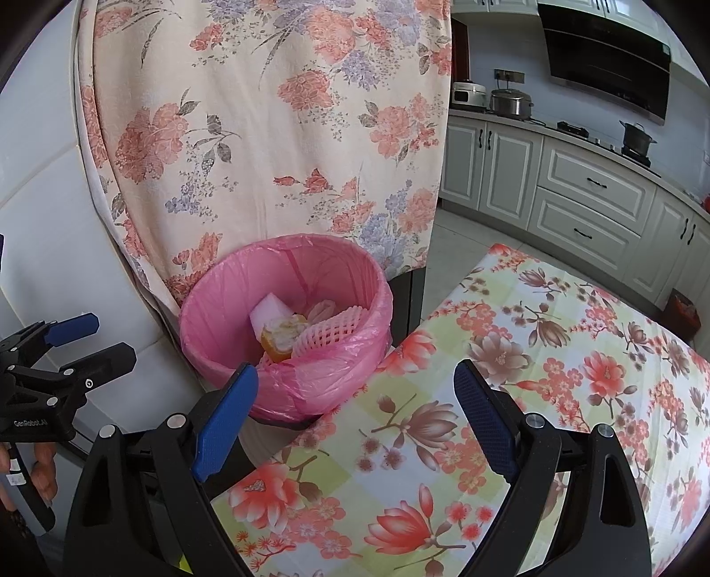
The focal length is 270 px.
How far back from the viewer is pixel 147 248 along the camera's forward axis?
0.285 metres

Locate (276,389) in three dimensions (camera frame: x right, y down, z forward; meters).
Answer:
(-0.062, 0.075, 0.199)

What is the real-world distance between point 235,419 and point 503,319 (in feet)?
1.105

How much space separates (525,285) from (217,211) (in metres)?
0.474

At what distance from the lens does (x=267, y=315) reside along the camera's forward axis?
0.378 metres

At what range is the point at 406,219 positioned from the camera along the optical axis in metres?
0.621

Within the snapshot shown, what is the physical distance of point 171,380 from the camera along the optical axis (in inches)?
14.43

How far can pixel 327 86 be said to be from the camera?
0.325m

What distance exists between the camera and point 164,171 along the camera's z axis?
0.781ft

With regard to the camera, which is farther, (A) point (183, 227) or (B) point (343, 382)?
(A) point (183, 227)

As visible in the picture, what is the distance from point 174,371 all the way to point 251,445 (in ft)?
0.573

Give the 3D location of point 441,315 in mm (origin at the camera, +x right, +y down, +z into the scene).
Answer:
(109, 29, 340)

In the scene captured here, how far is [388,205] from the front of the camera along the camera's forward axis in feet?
1.845

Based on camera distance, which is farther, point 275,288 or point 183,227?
point 275,288

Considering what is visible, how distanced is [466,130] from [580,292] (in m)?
1.569

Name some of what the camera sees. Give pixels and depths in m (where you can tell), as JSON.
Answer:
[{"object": "pink bag", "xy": [320, 382], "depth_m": 0.205}, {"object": "pot", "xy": [637, 137]}, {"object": "white foam block", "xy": [266, 314]}, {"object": "floral cover", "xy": [555, 355], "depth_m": 0.268}, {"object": "floral cloth", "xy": [266, 110], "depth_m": 0.313}]

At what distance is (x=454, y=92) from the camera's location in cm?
149.0

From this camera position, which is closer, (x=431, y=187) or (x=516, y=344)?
(x=516, y=344)
